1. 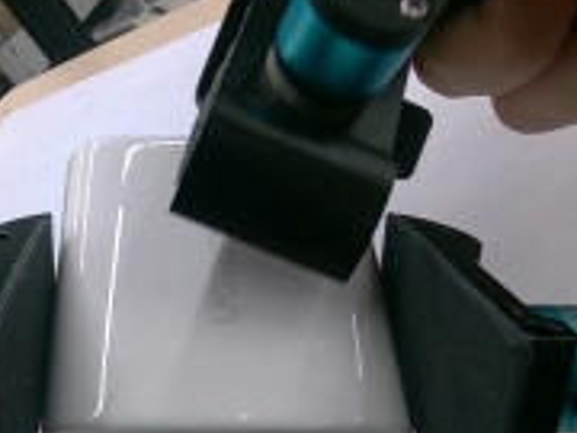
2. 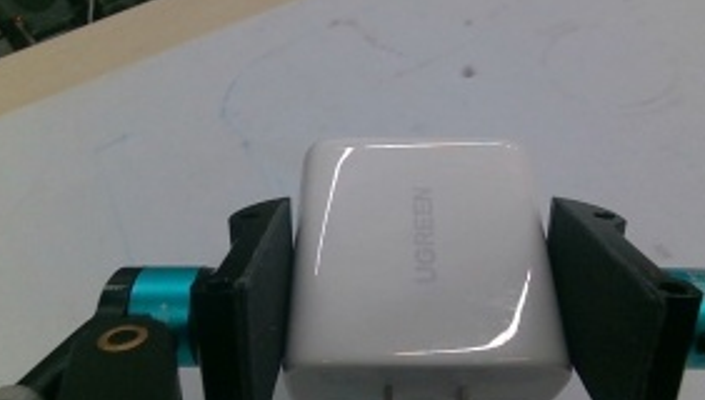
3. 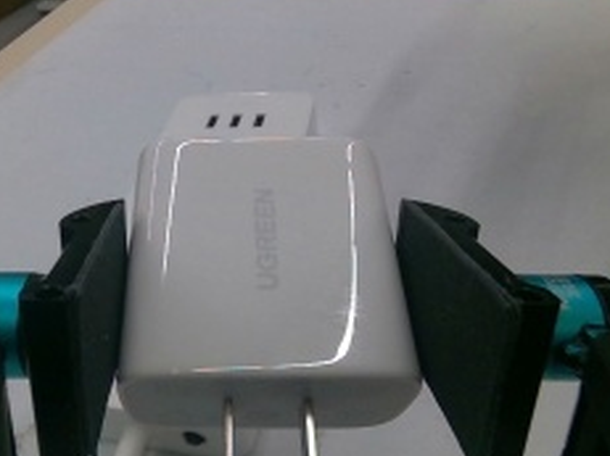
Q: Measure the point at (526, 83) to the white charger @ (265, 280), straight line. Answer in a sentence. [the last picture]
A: My estimate is 352 millimeters.
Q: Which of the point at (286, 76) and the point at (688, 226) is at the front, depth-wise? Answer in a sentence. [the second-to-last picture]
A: That's the point at (688, 226).
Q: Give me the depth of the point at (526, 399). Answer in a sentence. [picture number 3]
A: That's 79 millimeters.
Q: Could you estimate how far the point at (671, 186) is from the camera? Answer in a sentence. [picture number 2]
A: I'd say 171 millimeters.
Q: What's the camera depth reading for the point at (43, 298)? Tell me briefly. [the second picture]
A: Estimated at 176 millimeters.
